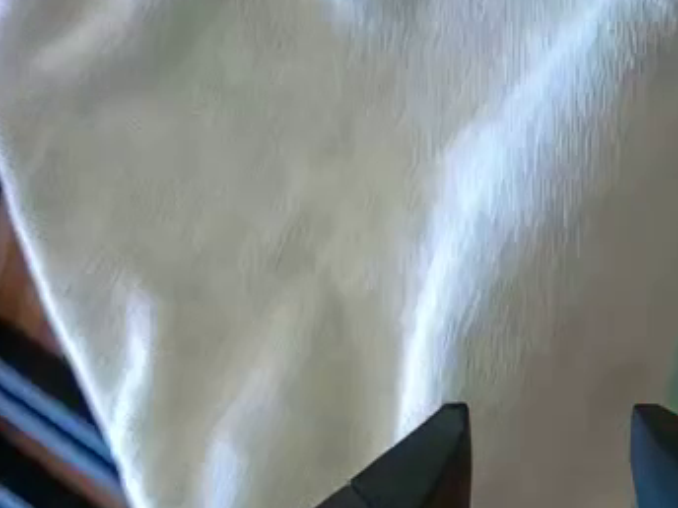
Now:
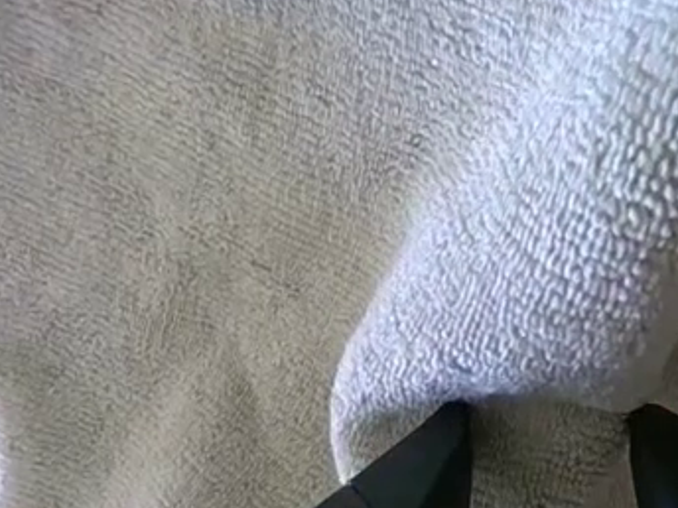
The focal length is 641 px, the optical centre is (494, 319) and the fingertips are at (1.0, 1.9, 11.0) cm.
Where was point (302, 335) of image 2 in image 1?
[380, 266]
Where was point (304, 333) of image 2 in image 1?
[382, 265]
